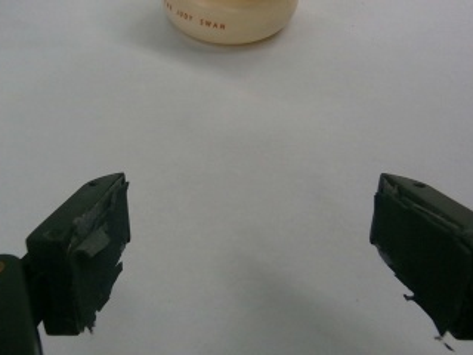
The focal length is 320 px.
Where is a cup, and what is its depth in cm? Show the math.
Pixel: (231, 18)
Edge pixels: (172, 22), (287, 22)
Size in the image = 287 − 172 = 115 px
Actual size ≈ 8.2 cm
Distance from the camera = focal length × actual size / size in the image = 320 × 8.2 / 115 = 22.8 cm
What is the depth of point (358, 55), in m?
0.23
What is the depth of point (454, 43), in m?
0.24
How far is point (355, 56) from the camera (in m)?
0.23
